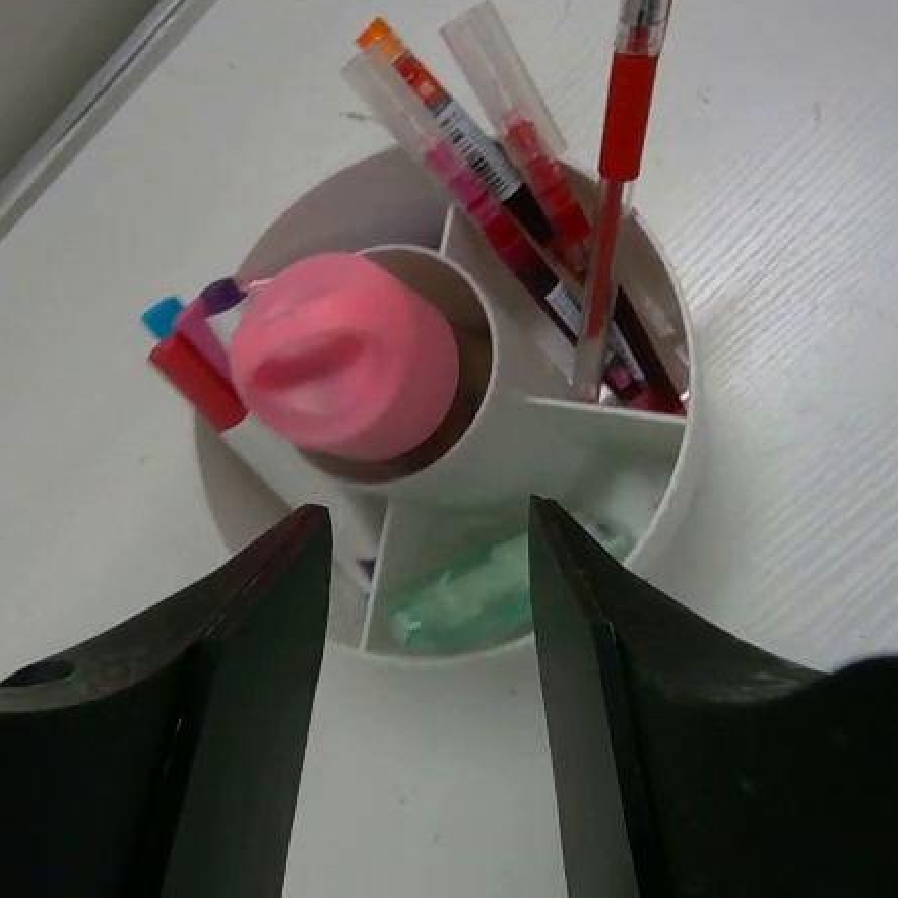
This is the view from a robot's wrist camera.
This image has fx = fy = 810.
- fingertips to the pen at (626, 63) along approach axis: 96 mm
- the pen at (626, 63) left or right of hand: right
